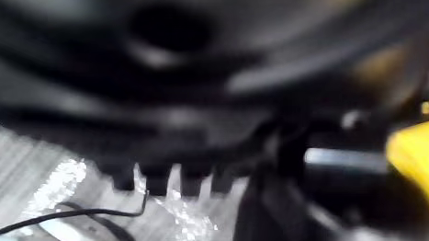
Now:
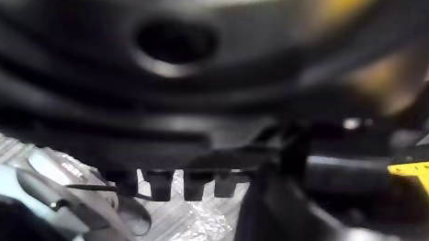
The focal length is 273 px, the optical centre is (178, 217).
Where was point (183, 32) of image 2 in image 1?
moved
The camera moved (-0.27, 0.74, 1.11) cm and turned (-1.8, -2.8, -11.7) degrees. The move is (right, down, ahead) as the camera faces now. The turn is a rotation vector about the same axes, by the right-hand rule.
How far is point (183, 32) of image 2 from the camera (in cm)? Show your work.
Match in image 1: it moved, so can't triangulate
Depth ≈ 4.1 cm
